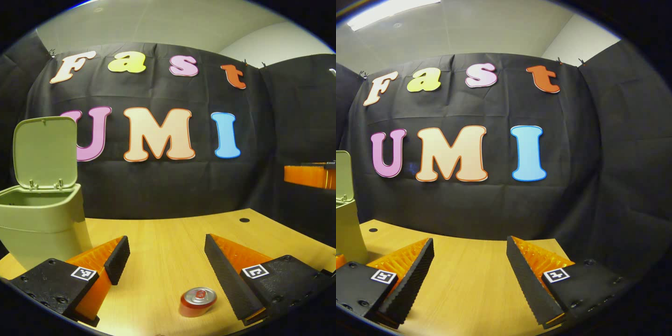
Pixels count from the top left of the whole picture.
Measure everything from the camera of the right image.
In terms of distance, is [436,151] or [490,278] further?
[436,151]

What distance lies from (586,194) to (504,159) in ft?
1.679

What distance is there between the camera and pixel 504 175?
0.712 m

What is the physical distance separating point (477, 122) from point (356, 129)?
0.902 metres

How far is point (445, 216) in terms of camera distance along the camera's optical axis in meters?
0.684

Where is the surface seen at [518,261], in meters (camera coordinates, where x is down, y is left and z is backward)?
(0.094, -0.019, -0.110)

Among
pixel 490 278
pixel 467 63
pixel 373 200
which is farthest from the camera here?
pixel 467 63

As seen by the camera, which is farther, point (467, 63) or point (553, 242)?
point (467, 63)

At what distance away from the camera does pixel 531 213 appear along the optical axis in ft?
2.329

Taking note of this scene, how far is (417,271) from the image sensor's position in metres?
0.073

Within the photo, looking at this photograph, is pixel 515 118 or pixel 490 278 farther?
pixel 515 118

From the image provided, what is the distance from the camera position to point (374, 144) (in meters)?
0.650

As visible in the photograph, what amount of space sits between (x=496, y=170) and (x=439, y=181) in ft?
0.959

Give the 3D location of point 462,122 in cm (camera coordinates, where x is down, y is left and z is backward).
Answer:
(-27.4, 20.8, -71.5)

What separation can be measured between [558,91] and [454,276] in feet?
3.865

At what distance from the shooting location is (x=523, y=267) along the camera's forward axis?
0.094 metres

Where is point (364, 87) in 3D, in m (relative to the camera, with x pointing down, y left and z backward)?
(-0.812, 1.096, -0.626)

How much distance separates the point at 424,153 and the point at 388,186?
1.083 feet

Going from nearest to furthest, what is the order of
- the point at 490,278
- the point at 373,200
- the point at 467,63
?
the point at 490,278, the point at 373,200, the point at 467,63

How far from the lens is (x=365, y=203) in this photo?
2.067 ft

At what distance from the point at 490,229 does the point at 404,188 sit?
21.01 inches

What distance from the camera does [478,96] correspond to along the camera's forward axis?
0.734 m

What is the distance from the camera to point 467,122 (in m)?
0.717
